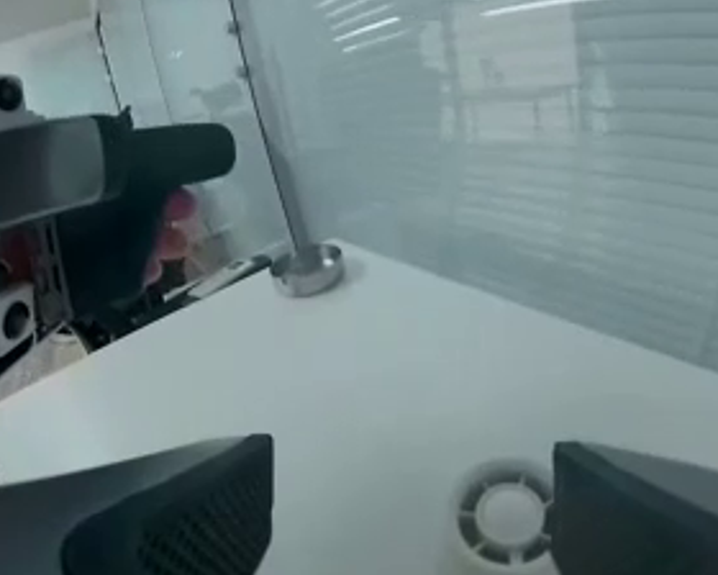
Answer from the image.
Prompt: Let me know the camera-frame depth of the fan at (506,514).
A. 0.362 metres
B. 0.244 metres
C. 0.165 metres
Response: C.

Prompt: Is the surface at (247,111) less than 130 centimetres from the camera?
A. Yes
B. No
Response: A.

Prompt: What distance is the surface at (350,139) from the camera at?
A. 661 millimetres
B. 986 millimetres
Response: A.

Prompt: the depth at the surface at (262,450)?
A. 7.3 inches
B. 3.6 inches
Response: B.

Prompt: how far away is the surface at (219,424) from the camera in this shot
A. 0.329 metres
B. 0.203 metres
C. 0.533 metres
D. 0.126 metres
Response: A.

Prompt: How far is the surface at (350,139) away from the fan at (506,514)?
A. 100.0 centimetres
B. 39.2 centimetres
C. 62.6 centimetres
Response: C.

